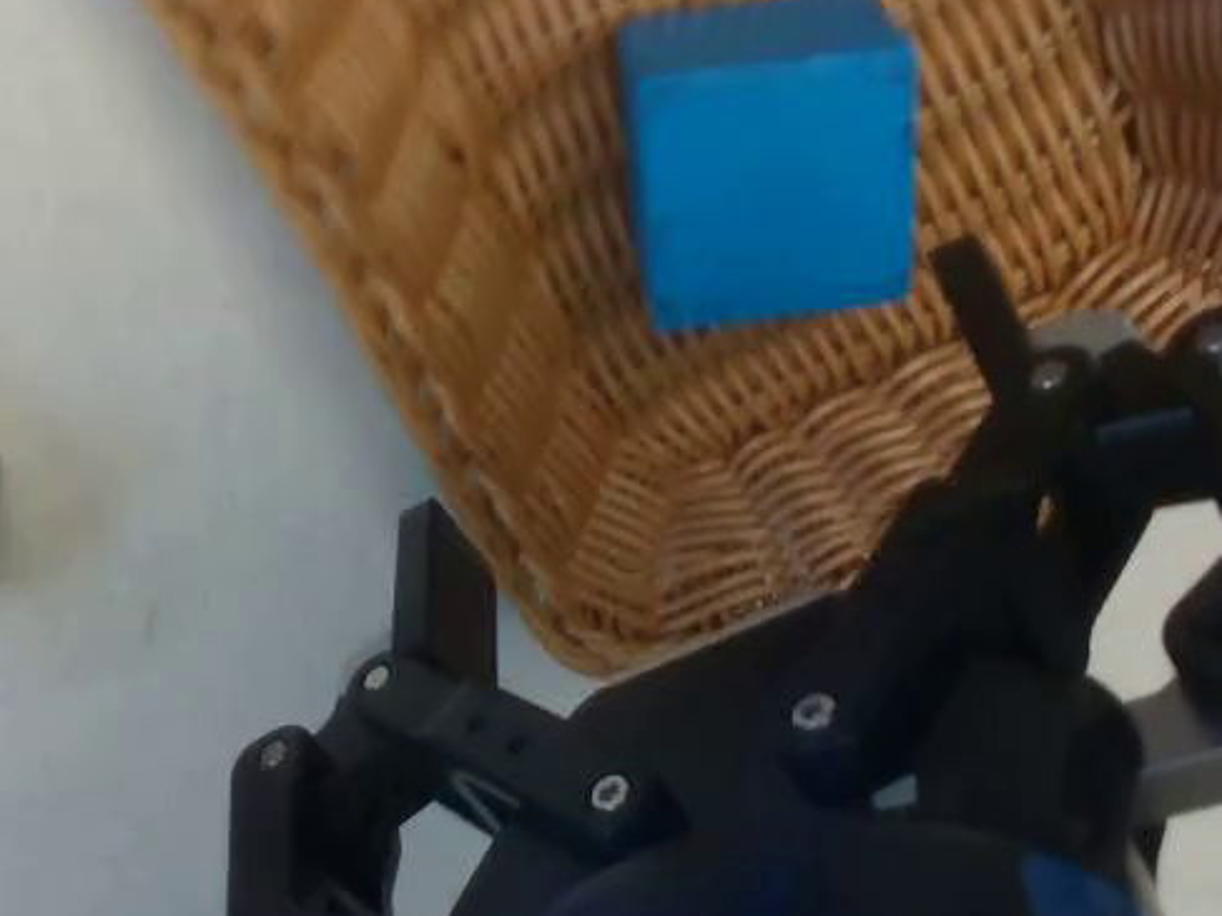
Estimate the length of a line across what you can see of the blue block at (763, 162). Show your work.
True size ≈ 5.4 cm
Edges: (625, 180), (919, 143)
Size in the image = √((919 − 625)² + (180 − 143)²) = 296 px
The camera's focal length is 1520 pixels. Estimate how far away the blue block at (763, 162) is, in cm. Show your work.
Distance = focal length × true size ÷ size in the image = 1520 × 5.4 ÷ 296 = 27.7 cm
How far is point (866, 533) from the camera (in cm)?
34.8
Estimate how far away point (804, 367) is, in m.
0.365
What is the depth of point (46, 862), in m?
0.465
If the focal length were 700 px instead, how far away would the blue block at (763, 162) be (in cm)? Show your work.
Distance = focal length × true size ÷ size in the image = 700 × 5.4 ÷ 296 = 12.8 cm
